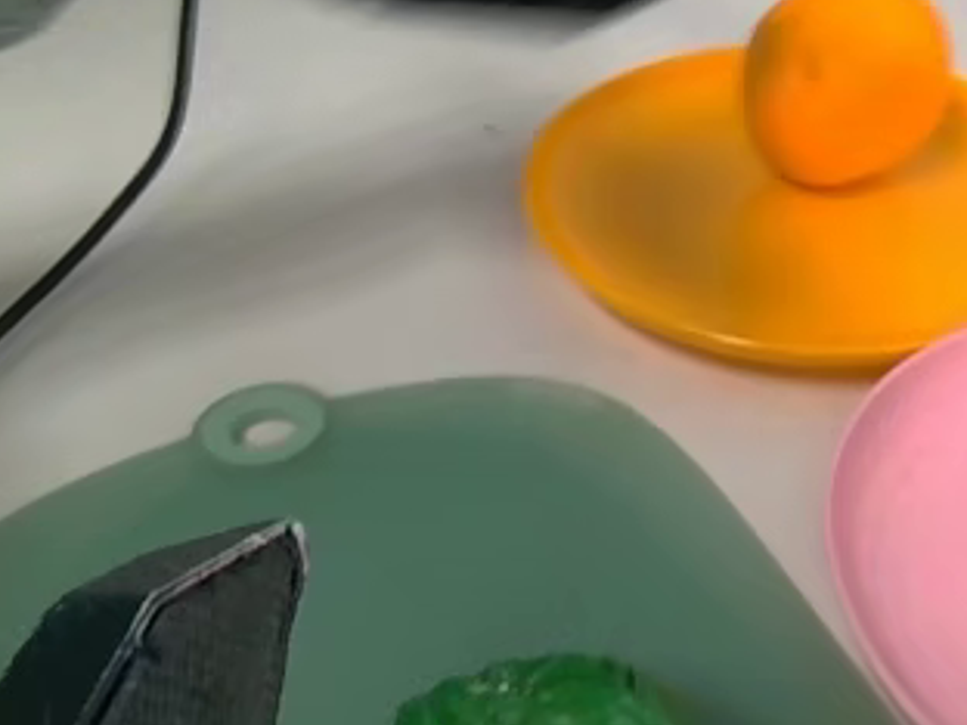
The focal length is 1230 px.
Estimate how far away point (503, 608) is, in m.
0.306
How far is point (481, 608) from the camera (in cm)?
30.6
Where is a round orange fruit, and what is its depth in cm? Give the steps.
Location: (853, 79)
Endpoints: (745, 99), (953, 64)
Size in pixels = √((953 - 745)² + (99 - 64)²) = 211 px
Physical size ≈ 7.1 cm
Depth = focal length · physical size / size in pixels = 1230 · 7.1 / 211 = 41.4 cm
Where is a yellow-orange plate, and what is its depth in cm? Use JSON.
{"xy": [695, 249], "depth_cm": 41.6}
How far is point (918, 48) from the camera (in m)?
0.406
